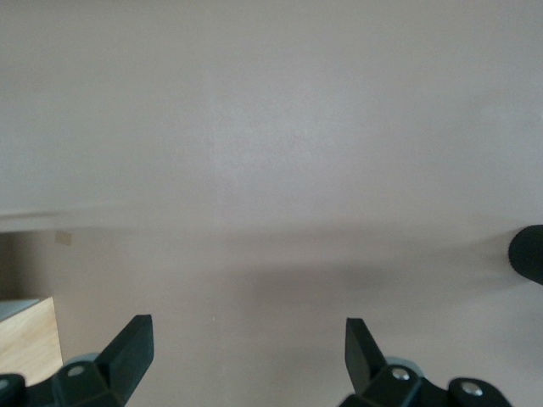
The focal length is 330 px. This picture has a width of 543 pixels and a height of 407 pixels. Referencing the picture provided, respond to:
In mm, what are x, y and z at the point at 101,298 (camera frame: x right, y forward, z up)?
(-310, 587, -168)

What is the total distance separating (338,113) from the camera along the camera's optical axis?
543 millimetres

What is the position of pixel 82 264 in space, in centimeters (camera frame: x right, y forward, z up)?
(-34.1, 58.2, -10.6)

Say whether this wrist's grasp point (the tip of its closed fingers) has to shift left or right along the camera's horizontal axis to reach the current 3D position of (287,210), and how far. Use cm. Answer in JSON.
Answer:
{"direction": "right", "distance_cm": 3.4}

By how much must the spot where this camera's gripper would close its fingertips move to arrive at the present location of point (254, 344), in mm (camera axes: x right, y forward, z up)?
(-23, 421, -190)

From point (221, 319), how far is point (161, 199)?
23.6cm

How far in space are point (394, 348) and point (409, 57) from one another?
1.633 feet

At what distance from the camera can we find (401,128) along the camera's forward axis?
0.54m

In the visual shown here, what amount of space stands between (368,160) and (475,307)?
317 mm

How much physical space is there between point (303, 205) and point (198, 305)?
0.840 feet

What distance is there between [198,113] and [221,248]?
0.23m

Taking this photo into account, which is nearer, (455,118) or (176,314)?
(455,118)

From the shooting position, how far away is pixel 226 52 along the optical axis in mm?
540

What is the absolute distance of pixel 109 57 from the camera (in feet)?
1.80

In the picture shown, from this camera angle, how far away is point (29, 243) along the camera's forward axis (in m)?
0.58

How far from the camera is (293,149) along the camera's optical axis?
551 millimetres

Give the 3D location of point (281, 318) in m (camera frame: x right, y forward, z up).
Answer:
(0.013, 0.578, -0.200)

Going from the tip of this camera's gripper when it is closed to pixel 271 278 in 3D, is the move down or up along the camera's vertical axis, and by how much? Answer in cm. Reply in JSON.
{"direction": "down", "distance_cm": 6.9}

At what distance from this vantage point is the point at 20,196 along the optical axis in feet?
1.89

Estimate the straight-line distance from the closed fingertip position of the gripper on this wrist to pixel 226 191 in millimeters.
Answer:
412

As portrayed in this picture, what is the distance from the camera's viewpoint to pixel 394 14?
52.5cm

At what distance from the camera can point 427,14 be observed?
52.3 centimetres

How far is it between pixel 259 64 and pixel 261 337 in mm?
469
